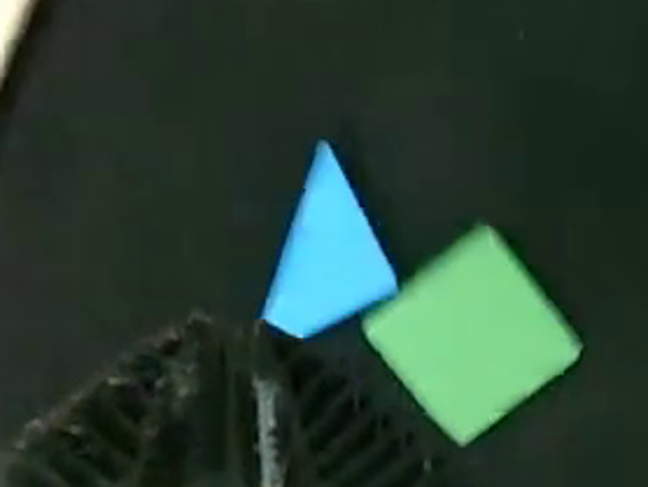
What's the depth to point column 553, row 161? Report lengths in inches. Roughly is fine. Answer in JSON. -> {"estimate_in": 9}
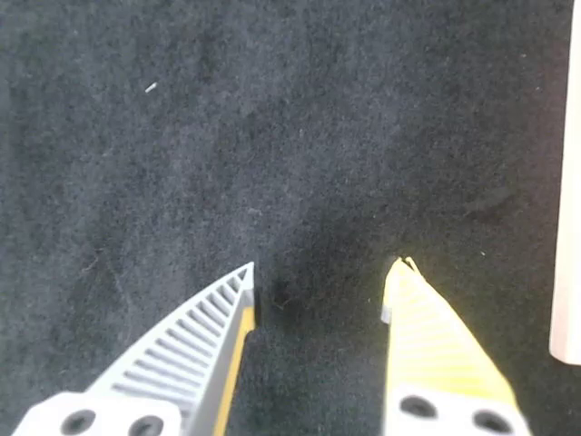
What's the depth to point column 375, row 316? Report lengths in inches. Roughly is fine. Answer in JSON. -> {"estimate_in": 5}
